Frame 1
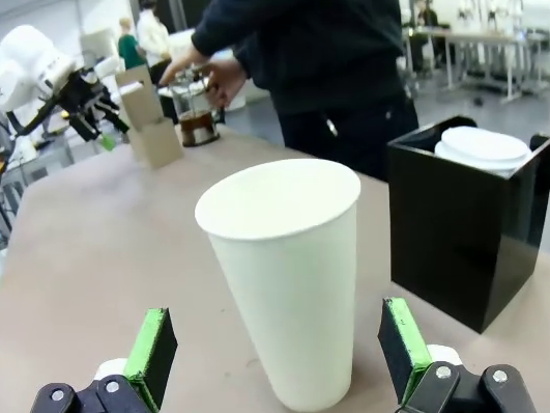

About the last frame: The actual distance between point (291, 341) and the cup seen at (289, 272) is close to 5.2 cm.
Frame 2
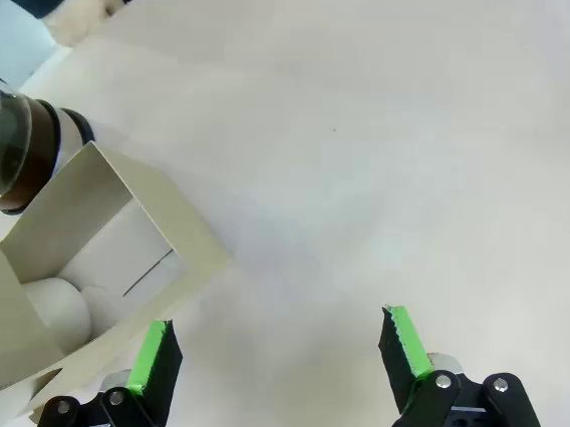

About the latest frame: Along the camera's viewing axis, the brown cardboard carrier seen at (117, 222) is 25.4 cm out.
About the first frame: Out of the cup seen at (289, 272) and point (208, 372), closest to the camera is the cup seen at (289, 272).
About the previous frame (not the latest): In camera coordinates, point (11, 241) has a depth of 63.4 cm.
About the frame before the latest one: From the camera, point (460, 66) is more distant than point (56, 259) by 448.5 cm.
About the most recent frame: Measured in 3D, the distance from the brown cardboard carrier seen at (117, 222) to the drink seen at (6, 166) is 9.6 cm.
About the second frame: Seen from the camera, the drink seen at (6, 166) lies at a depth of 18.1 cm.
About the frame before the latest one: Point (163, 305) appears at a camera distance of 38.9 cm.
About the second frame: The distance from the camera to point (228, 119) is 25.4 cm.
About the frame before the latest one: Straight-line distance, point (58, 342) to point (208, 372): 19.6 cm.
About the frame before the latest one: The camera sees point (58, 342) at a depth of 35.6 cm.
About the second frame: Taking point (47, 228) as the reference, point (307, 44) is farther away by 5.9 cm.
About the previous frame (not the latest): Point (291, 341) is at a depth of 20.3 cm.
